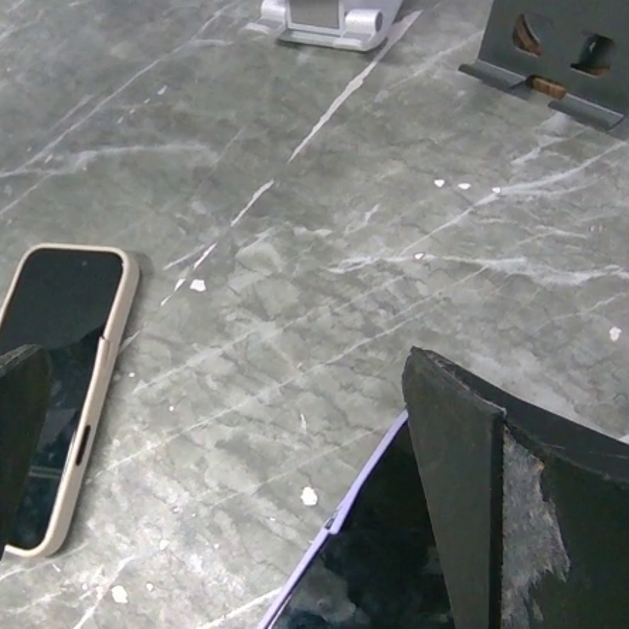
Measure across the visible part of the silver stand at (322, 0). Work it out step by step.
Physical size ≈ 7.0 cm
Opposite edges: (264, 0), (403, 0)
Apparent size = 403 - 264 = 139 px
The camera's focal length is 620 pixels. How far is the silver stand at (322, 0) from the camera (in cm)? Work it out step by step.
Depth = focal length * physical size / apparent size = 620 * 7.0 / 139 = 31.2 cm
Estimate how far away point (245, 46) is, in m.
0.345
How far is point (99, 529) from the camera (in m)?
0.278
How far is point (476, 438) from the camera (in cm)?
10.1
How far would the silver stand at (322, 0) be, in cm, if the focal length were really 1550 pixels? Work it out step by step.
Depth = focal length * physical size / apparent size = 1550 * 7.0 / 139 = 78.1 cm
